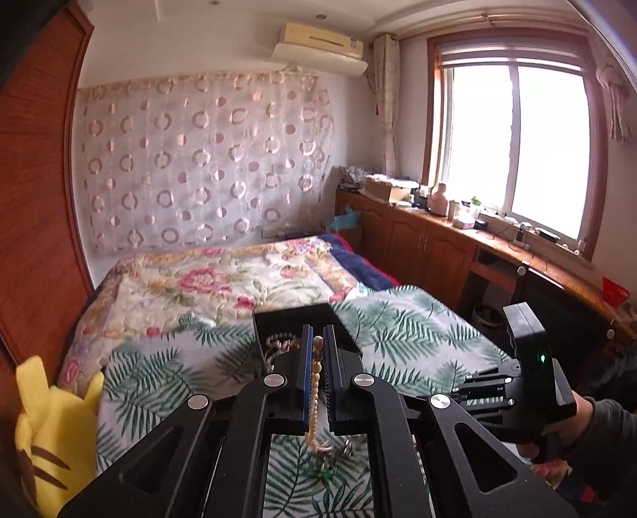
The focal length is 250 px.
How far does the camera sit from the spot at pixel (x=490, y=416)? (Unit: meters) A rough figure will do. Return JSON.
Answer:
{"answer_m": 0.15}
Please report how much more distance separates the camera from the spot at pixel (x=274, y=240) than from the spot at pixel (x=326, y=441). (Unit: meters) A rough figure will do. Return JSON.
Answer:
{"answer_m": 2.03}
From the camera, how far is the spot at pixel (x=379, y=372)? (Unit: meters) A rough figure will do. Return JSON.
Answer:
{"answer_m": 0.34}
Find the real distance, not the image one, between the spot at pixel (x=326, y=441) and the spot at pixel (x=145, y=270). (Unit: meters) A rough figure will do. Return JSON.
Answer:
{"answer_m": 1.24}
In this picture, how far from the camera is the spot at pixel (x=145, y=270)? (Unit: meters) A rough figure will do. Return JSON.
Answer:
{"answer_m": 1.06}
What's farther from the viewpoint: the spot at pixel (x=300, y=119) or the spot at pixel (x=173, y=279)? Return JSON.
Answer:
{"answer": "spot at pixel (x=300, y=119)"}
